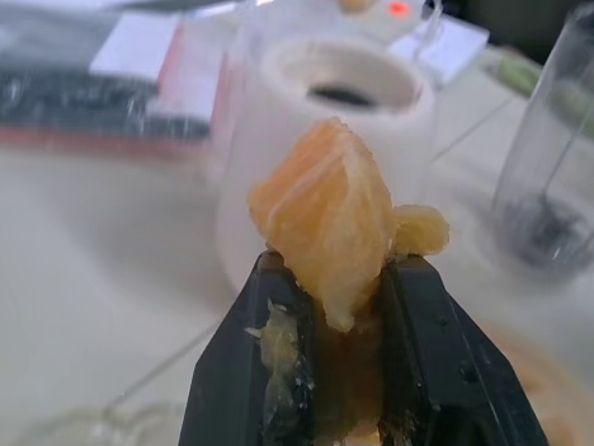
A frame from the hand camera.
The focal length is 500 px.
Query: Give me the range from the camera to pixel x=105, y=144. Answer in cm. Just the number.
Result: 42.4
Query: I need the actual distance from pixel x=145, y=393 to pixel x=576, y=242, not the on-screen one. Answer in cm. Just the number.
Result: 31.6
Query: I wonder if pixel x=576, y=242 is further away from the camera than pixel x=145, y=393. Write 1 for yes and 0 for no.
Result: 1
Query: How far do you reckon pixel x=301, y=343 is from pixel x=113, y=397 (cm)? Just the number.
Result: 25.5
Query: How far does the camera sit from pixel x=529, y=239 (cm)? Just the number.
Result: 38.4
